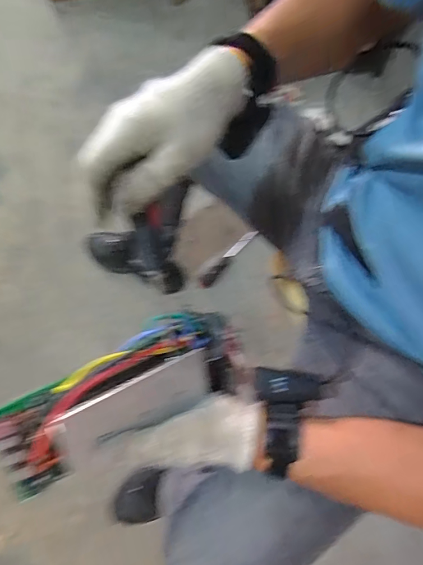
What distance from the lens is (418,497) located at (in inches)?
12.77

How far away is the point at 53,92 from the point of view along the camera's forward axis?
110.9 centimetres

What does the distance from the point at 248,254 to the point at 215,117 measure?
2.338 ft

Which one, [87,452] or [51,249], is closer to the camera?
[87,452]

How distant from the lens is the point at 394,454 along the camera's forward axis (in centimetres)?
34.6

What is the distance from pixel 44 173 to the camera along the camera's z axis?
41.13 inches

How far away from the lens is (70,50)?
3.597ft

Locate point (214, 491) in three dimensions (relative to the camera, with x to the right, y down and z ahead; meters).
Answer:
(0.003, 0.214, 0.396)

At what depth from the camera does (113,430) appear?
354mm

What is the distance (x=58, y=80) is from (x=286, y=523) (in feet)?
3.947

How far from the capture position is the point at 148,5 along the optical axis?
1177 millimetres

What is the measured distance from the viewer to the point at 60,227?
1028mm

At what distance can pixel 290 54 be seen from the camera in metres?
0.365

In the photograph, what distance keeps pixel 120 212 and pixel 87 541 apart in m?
0.864

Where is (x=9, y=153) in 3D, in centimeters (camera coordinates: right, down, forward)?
(-57.9, -36.9, 110.8)

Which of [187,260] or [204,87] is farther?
[187,260]

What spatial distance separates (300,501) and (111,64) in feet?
3.935

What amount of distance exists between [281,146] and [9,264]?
81.2cm

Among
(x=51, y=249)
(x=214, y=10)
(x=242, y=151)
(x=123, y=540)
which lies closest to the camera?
(x=242, y=151)

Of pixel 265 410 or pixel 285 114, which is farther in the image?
pixel 285 114

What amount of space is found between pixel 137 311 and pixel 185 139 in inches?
28.52

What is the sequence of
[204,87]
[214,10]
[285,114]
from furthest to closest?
[214,10]
[285,114]
[204,87]

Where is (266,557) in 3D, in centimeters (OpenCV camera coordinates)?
(5.0, 25.2, 35.5)
